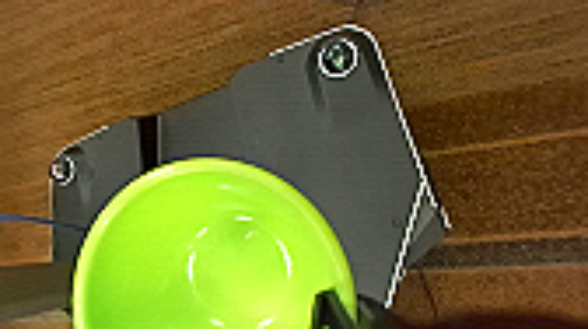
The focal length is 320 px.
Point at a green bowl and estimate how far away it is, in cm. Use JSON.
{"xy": [211, 253], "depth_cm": 17.1}
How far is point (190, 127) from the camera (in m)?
0.57
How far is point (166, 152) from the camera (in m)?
0.58
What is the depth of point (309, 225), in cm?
17.8
